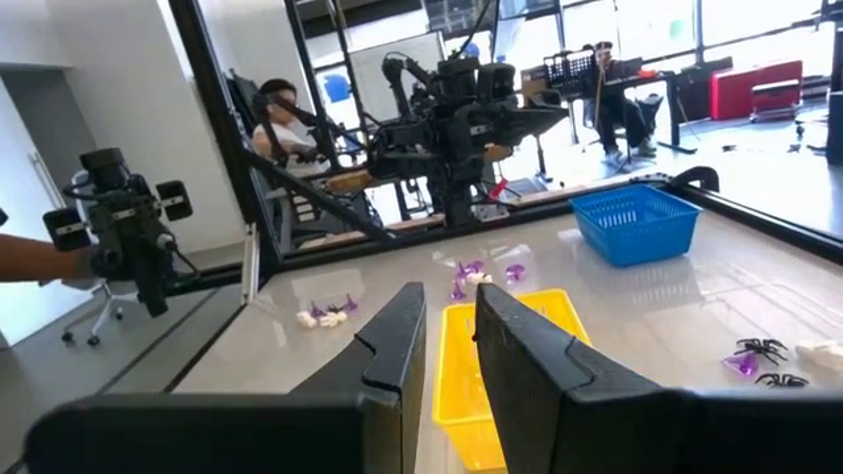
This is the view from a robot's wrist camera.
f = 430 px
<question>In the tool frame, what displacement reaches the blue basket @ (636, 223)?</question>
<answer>right by 23.5cm, down by 10.1cm, forward by 36.1cm</answer>
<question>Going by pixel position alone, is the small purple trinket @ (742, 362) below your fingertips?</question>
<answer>yes</answer>
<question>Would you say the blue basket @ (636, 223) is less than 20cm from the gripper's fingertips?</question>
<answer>no</answer>
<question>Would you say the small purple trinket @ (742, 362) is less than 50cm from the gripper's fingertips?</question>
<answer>yes</answer>
